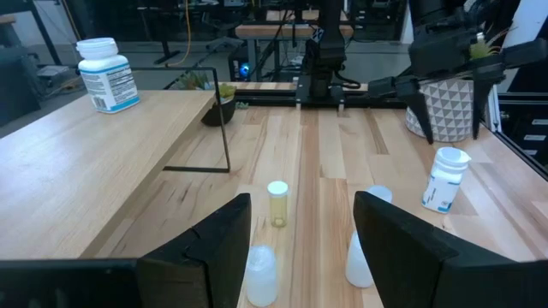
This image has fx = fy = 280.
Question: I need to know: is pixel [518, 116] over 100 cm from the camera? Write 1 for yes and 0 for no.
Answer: 0

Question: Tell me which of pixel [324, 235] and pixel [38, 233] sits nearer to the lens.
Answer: That's pixel [38, 233].

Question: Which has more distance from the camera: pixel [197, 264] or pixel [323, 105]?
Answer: That would be pixel [323, 105].

